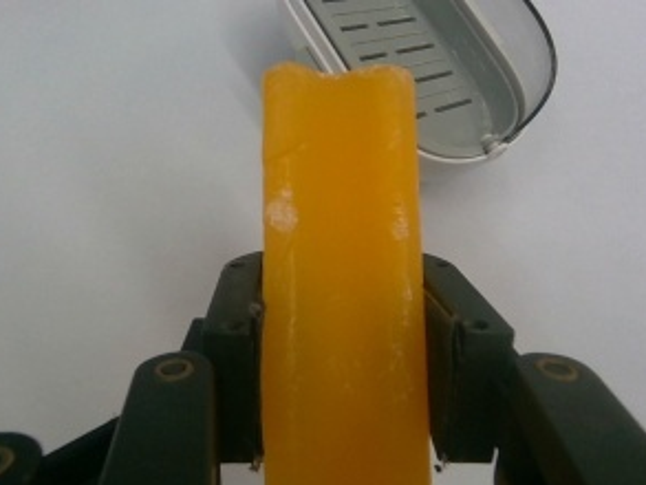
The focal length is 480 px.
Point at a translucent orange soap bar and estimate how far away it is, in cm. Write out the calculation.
Position in the image: (345, 298)
Opposite edges: (263, 300), (424, 293)
Apparent size = sqrt((424 - 263)^2 + (300 - 293)^2) = 161 px
Physical size: about 2.9 cm
Distance = focal length * physical size / apparent size = 480 * 2.9 / 161 = 8.6 cm
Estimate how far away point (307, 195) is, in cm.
8.9
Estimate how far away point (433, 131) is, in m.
0.194
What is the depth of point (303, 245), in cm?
8.7
